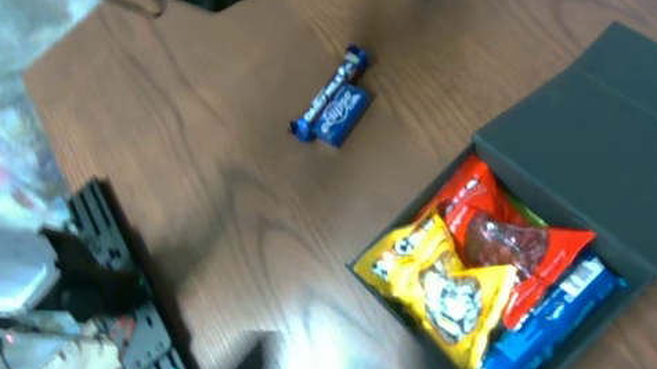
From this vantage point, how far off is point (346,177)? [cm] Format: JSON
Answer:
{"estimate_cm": 56.8}
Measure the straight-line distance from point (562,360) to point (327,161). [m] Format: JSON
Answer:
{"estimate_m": 0.344}
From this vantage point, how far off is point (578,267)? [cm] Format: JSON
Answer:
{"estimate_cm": 40.2}
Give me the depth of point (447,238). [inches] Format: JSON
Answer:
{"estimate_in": 17.2}
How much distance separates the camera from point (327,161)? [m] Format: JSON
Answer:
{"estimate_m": 0.584}
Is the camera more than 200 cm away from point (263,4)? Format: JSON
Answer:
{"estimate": false}
